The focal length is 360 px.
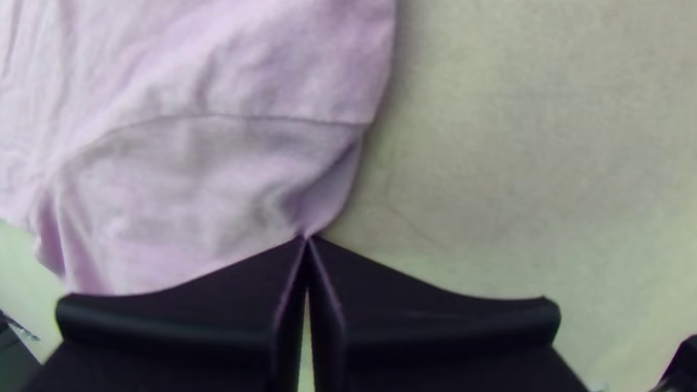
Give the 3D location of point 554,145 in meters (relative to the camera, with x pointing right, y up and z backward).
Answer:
(0.057, 0.012, -0.087)

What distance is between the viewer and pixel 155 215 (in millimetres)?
120

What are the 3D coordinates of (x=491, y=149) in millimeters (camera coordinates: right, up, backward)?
(39, 12, -91)

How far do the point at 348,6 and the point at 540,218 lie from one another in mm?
81

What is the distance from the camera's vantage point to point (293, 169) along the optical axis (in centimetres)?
9.6

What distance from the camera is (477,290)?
0.116 metres

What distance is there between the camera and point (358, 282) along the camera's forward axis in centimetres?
6.5

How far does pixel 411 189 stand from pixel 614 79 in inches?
2.66

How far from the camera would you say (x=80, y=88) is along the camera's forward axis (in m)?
0.104

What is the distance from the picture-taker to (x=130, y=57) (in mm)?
95

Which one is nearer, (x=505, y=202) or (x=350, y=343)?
(x=350, y=343)

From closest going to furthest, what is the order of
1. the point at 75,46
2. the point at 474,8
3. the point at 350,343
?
1. the point at 350,343
2. the point at 474,8
3. the point at 75,46

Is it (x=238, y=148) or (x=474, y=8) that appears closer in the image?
(x=474, y=8)

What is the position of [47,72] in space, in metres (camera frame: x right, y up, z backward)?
(-0.124, 0.047, -0.103)

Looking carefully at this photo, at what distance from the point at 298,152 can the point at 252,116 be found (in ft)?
0.050

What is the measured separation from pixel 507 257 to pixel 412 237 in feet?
0.107

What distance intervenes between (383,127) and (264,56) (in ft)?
0.118

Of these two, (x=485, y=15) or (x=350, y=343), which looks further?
(x=485, y=15)

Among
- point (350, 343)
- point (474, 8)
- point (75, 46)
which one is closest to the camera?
point (350, 343)

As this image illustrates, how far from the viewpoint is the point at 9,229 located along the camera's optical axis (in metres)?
0.174

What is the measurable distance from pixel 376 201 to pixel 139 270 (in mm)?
111

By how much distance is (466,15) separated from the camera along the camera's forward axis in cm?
7.6

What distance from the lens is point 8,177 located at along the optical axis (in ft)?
0.474
